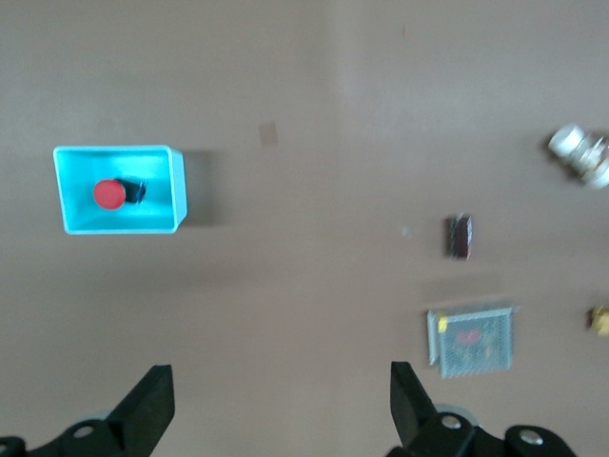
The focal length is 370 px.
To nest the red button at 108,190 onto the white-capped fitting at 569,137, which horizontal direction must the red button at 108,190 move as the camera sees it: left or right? Right
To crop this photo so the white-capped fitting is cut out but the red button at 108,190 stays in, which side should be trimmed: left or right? Right
